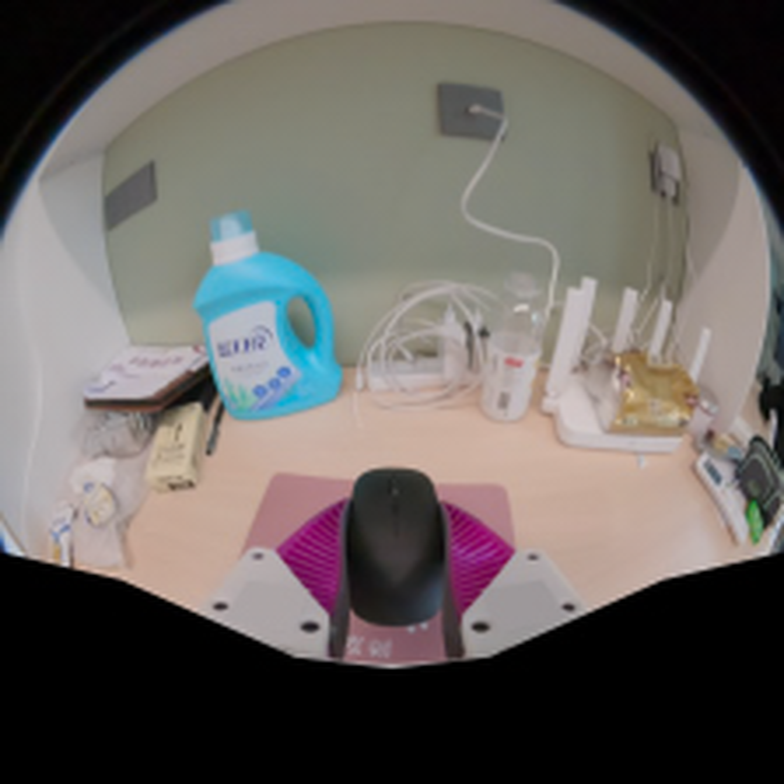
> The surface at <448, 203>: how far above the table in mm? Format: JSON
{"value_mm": 259}
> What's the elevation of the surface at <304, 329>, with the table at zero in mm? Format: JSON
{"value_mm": 86}
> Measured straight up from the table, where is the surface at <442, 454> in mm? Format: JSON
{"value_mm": 0}
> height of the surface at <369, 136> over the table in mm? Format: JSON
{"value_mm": 364}
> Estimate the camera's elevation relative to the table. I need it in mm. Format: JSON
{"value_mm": 271}
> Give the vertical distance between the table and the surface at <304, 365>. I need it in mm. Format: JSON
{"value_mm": 67}
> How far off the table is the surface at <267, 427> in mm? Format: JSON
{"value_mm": 0}
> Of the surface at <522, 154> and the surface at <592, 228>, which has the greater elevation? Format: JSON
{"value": "surface at <522, 154>"}
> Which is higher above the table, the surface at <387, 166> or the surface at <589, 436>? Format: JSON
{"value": "surface at <387, 166>"}
